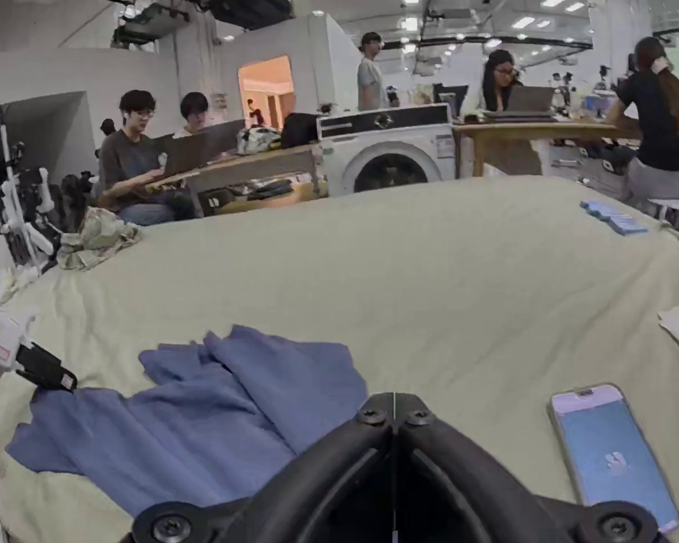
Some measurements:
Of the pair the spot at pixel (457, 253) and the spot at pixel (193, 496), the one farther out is the spot at pixel (457, 253).
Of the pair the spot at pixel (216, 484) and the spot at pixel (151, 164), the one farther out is the spot at pixel (151, 164).
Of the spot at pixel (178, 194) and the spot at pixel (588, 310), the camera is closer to the spot at pixel (588, 310).
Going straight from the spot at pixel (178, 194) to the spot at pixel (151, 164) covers 0.339 m.
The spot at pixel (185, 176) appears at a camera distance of 1.467 m.
